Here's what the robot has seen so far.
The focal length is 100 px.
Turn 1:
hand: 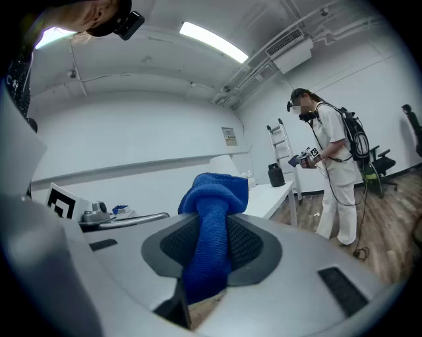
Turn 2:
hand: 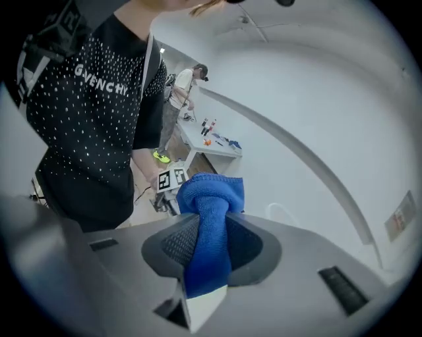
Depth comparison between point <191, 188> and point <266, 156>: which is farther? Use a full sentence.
Of the two, point <191, 188> and point <266, 156>, the farther is point <266, 156>.
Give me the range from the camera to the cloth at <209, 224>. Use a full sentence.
The estimated depth of the cloth at <209, 224> from the camera is 0.3 feet.
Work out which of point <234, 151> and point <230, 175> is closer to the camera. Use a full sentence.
Of point <234, 151> and point <230, 175>, the one in front from the camera's view is point <234, 151>.
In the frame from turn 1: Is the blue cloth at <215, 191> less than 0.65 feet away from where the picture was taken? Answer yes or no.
Yes.
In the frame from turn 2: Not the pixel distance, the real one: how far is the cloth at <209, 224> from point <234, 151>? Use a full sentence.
Going straight from the cloth at <209, 224> to point <234, 151> covers 5.3 feet.
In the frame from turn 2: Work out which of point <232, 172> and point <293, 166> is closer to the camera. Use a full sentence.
Between point <232, 172> and point <293, 166>, the one more in the foreground is point <293, 166>.
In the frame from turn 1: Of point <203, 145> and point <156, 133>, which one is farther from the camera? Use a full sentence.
Given point <156, 133> and point <203, 145>, the farther one from the lens is point <203, 145>.
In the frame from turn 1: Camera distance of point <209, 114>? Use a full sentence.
Point <209, 114> appears at a camera distance of 8.2 feet.
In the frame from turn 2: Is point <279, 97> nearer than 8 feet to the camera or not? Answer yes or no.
Yes.
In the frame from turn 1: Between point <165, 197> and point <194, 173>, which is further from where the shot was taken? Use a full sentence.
Given point <194, 173> and point <165, 197>, the farther one from the lens is point <194, 173>.
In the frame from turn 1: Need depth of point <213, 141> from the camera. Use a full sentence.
The depth of point <213, 141> is 7.7 feet.
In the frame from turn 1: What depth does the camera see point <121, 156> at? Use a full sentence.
Looking through the camera, point <121, 156> is about 4.3 feet away.
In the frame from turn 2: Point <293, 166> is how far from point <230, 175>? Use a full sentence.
Taking depth into account, point <230, 175> and point <293, 166> are 3.6 feet apart.
